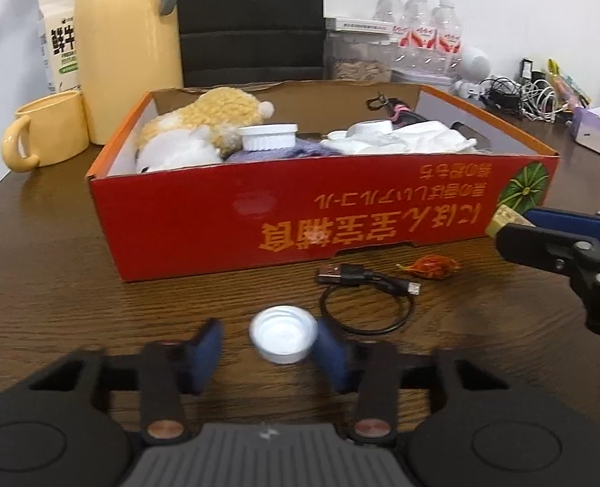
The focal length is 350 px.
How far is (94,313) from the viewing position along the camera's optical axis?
0.175 metres

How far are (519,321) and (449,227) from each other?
0.082 m

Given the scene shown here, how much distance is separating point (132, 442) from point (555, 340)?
0.219m

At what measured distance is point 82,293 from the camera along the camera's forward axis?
18.7 cm

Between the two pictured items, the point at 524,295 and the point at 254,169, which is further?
the point at 524,295

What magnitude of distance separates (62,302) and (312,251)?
0.521ft

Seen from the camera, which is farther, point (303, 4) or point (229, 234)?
point (303, 4)

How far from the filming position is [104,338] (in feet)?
0.530

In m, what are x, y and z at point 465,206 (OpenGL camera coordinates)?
(0.113, 0.025, -0.222)

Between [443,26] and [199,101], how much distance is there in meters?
0.602

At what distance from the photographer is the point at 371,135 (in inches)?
9.74

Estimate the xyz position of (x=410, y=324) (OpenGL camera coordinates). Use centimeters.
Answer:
(6.0, -4.3, -18.0)

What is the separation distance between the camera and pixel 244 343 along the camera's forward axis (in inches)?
6.60

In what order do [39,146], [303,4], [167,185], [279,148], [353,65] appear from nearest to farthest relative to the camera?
[167,185], [279,148], [39,146], [303,4], [353,65]

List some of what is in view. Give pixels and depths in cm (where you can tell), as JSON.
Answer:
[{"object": "plush toy", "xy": [195, 122]}, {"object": "white bottle cap", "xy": [283, 340], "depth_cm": 15.8}, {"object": "red cardboard box", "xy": [320, 212], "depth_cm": 19.5}, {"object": "brown wooden bench", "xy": [36, 292], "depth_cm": 18.3}]

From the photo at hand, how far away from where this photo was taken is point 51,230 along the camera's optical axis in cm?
24.0

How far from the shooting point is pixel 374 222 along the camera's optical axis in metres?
0.210

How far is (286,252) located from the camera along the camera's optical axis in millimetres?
208
